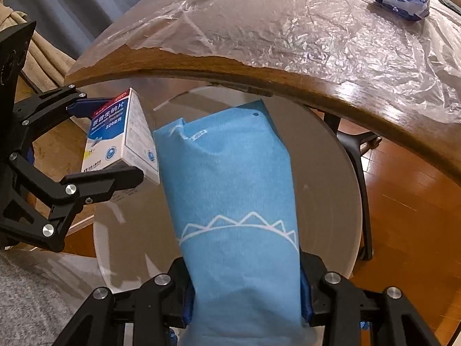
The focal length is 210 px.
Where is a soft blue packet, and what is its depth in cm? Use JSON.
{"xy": [226, 176], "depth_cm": 7.8}
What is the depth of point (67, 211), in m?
0.080
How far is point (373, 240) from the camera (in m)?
0.845
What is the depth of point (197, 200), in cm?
7.6
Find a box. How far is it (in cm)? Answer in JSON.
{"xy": [120, 137], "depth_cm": 11.0}
